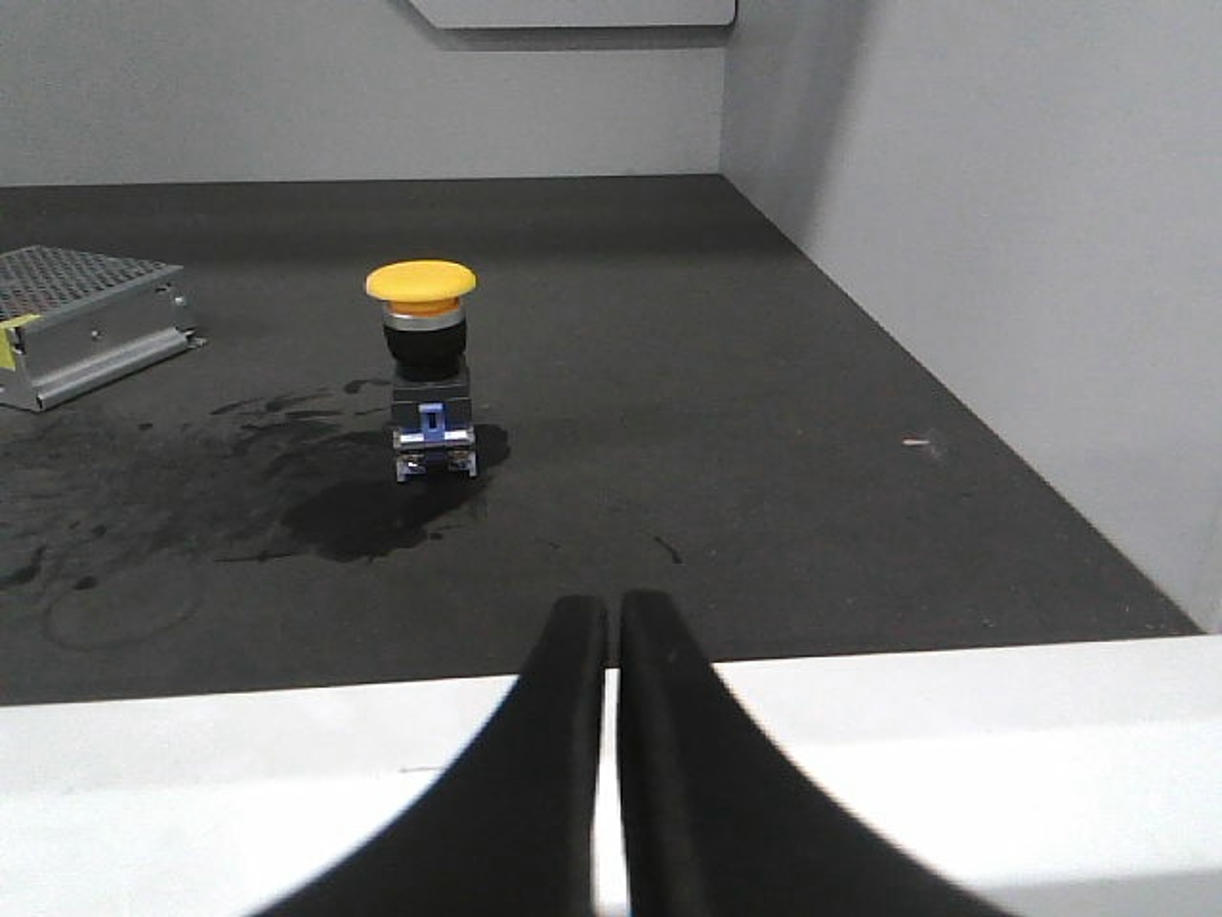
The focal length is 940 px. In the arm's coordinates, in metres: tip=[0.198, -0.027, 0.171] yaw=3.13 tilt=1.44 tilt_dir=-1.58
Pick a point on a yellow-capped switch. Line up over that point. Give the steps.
Yellow-capped switch: pixel (422, 373)
Going straight down, the gripper lands: below the image
Offset right in the image ≈ -0.064 m
Offset up in the image ≈ 0.217 m
Image right, in the arm's axes = (cos(yaw), sin(yaw)) = (cos(3.13), sin(3.13)) = (-1.000, 0.012)
Image up, in the arm's axes = (-sin(yaw), cos(yaw)) = (-0.012, -1.000)
Move = offset right × image right + offset up × image up = -0.064 × (-1.000, 0.012) + 0.217 × (-0.012, -1.000) = (0.061, -0.218) m
New position = tip + move = (0.198, -0.027) + (0.061, -0.218) = (0.259, -0.245) m
Distance to move = √(0.061² + (-0.218)²) = 0.226 m
Lined up to begin with (within 0.02 m)? 0.226 ≥ 0.02, so no
